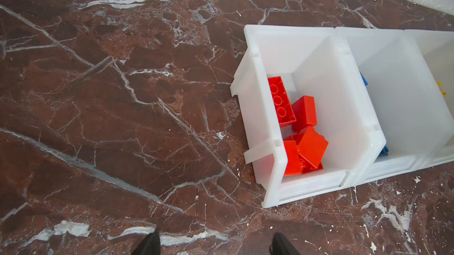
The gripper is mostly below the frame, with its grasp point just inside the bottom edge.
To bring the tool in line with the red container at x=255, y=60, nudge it right.
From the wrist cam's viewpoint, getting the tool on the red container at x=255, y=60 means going up.
